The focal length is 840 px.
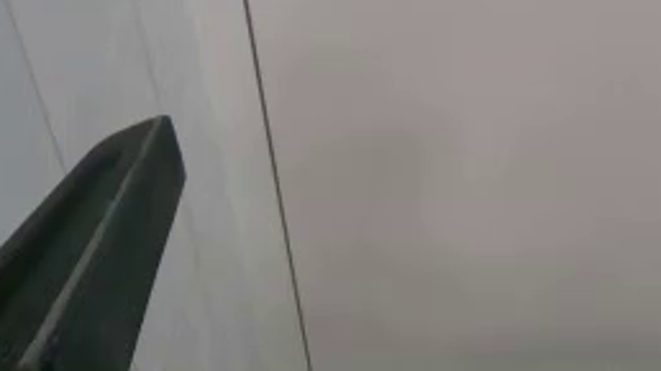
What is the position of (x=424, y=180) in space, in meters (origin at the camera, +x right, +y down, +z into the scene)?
(0.068, -0.003, 0.586)

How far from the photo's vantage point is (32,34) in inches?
12.97

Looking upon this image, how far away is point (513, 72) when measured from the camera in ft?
1.704

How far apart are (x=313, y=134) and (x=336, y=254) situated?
112 millimetres

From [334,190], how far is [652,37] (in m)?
0.240

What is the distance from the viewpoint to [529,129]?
543 mm

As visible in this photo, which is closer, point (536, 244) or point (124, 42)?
point (124, 42)

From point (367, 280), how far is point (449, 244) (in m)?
0.073

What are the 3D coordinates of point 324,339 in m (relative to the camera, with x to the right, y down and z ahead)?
(-0.003, 0.127, 0.693)

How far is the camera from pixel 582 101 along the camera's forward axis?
1.730 feet

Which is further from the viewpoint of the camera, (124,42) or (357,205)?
(357,205)

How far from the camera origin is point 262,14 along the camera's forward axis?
519mm

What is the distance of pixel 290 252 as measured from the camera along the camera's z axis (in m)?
0.640

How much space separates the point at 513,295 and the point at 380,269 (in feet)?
0.351

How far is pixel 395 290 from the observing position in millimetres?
652

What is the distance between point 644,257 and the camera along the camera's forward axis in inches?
23.72

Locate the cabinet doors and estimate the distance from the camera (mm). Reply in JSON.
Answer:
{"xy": [587, 65], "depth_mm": 510}
